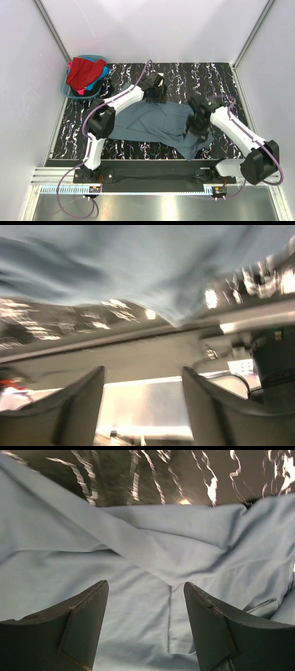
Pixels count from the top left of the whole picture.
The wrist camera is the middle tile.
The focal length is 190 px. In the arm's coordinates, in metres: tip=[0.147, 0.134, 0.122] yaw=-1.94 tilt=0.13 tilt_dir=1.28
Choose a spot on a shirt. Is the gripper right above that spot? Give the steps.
Shirt: at (133, 265)
Spot straight below the gripper: (155, 286)
Gap right in the image ~ -0.025 m
Gap up in the image ~ 0.025 m
Image right, in the arm's axes = (cos(yaw), sin(yaw)) = (cos(-1.94), sin(-1.94)) = (-0.361, -0.933)
Image up, in the arm's axes = (-sin(yaw), cos(yaw)) = (0.933, -0.361)
Move = gap right * image right + gap up * image up = -0.025 * (-0.361, -0.933) + 0.025 * (0.933, -0.361) = (0.032, 0.014) m
Target = tip + move = (0.147, 0.134) + (0.032, 0.014) = (0.179, 0.148) m
Length of the move = sqrt(0.032**2 + 0.014**2) = 0.035 m
Lined up (within 0.02 m)? 0.035 >= 0.02, so no
